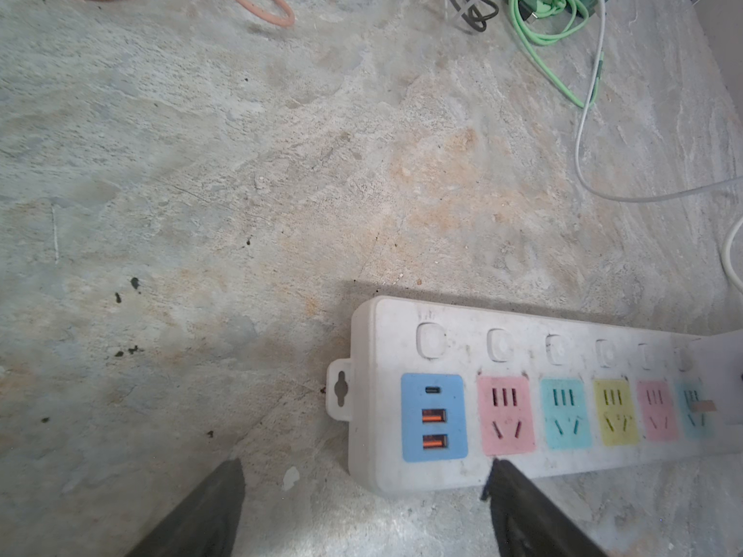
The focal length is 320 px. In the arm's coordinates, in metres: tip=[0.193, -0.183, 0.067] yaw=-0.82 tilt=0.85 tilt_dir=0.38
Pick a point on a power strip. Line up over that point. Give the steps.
Power strip: pixel (546, 328)
Spot straight below the gripper: (310, 449)
Error right in the picture ≈ 0.125 m
Error up in the picture ≈ 0.055 m
Picture right, in the arm's axes = (cos(yaw), sin(yaw)) = (cos(-0.82), sin(-0.82)) = (0.682, -0.731)
Picture up, in the arm's axes = (-sin(yaw), cos(yaw)) = (0.731, 0.682)
Move = error right · picture right + error up · picture up = 0.125 · (0.682, -0.731) + 0.055 · (0.731, 0.682) = (0.125, -0.054) m
New position = tip + move = (0.193, -0.183) + (0.125, -0.054) = (0.318, -0.237) m
Length of the move = √(0.125² + (-0.054)²) = 0.136 m
Lined up to begin with (within 0.02 m)? 0.136 ≥ 0.02, so no
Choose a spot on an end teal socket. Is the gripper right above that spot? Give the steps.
End teal socket: pixel (692, 427)
Spot straight below the gripper: (310, 449)
Error right in the picture ≈ 0.250 m
Error up in the picture ≈ 0.003 m
Picture right, in the arm's axes = (cos(yaw), sin(yaw)) = (cos(-0.82), sin(-0.82)) = (0.682, -0.731)
Picture up, in the arm's axes = (-sin(yaw), cos(yaw)) = (0.731, 0.682)
Move = error right · picture right + error up · picture up = 0.250 · (0.682, -0.731) + 0.003 · (0.731, 0.682) = (0.173, -0.181) m
New position = tip + move = (0.193, -0.183) + (0.173, -0.181) = (0.366, -0.364) m
Length of the move = √(0.173² + (-0.181)²) = 0.250 m
Lined up (within 0.02 m)? 0.250 ≥ 0.02, so no
